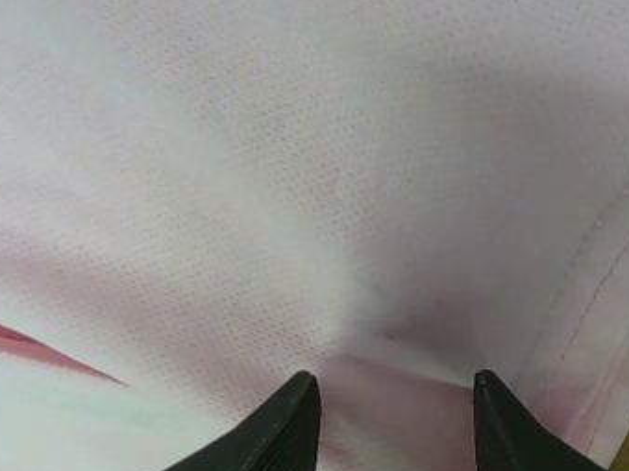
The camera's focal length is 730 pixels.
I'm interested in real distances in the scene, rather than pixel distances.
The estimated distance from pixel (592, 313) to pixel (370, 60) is 6.6 centimetres.
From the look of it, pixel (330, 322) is 16.2 centimetres from the camera.
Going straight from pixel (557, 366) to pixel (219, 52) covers 9.3 centimetres.
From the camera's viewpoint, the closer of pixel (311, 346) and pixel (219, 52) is pixel (219, 52).
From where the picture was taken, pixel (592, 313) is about 14.1 centimetres away.
